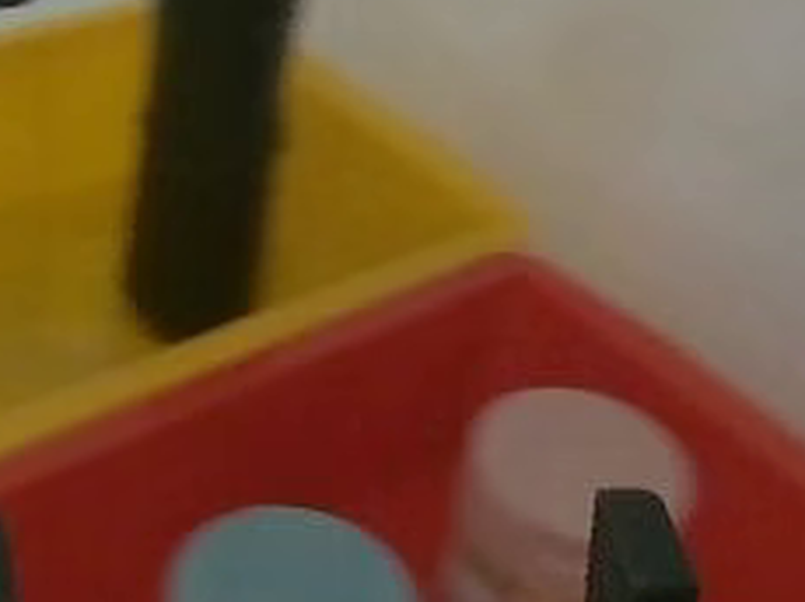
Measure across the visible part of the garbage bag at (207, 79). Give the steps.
Physical size ≈ 3.7 cm
Opposite edges: (153, 74), (286, 87)
Apparent size = sqrt((286 - 153)^2 + (87 - 74)^2) = 134 px
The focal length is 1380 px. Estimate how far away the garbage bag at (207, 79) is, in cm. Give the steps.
Distance = focal length * physical size / apparent size = 1380 * 3.7 / 134 = 38.1 cm
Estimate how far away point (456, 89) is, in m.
0.496
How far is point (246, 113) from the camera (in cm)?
38.9
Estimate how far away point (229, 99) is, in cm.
38.5
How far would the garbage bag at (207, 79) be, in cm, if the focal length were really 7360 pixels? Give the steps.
Distance = focal length * physical size / apparent size = 7360 * 3.7 / 134 = 203.2 cm
